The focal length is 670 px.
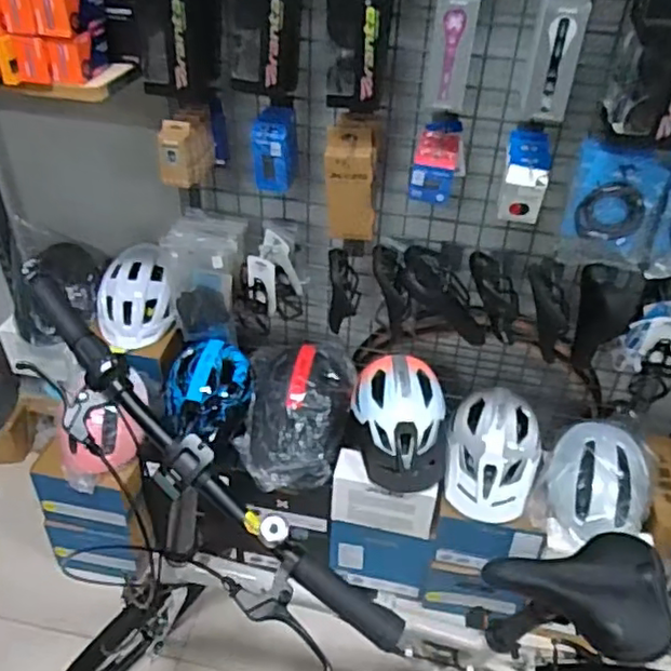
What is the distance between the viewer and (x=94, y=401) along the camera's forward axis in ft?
2.491

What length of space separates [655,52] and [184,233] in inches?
36.81

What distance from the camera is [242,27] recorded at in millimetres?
1114

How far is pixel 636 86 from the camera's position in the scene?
102.6 cm

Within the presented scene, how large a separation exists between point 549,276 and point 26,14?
40.69 inches

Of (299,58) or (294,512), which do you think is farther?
(294,512)

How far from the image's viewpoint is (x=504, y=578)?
0.933m

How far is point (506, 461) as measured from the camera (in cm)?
148.2

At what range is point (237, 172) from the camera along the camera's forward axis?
1.435 meters

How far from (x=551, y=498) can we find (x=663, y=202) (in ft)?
2.189

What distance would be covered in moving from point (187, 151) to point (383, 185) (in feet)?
1.356

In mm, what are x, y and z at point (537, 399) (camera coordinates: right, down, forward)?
(509, 161, 1688)

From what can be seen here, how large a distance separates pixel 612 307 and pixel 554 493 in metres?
0.445

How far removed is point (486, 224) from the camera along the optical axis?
1.401 metres

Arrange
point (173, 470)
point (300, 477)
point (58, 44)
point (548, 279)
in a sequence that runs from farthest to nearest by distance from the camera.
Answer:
point (300, 477)
point (548, 279)
point (58, 44)
point (173, 470)

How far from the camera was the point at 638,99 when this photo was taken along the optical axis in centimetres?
103.8

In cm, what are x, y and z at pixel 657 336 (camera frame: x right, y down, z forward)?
(62.9, 0.2, 131.0)

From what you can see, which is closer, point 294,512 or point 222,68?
point 222,68

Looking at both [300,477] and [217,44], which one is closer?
[217,44]

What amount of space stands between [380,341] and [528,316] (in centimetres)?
37.9

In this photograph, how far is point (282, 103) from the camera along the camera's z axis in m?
1.296

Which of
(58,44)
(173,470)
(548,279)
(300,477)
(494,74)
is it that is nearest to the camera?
(173,470)

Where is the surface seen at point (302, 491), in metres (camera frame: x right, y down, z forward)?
(-0.076, 0.352, 1.509)
